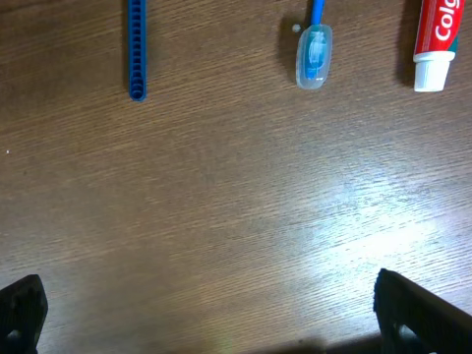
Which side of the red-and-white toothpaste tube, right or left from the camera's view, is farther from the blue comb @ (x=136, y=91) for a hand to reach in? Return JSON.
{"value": "right"}
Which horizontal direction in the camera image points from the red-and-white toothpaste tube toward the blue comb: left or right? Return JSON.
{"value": "left"}
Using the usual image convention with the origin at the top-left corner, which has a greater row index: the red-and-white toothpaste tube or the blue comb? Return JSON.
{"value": "the blue comb"}
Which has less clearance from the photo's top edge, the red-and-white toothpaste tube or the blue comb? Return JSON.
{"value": "the red-and-white toothpaste tube"}
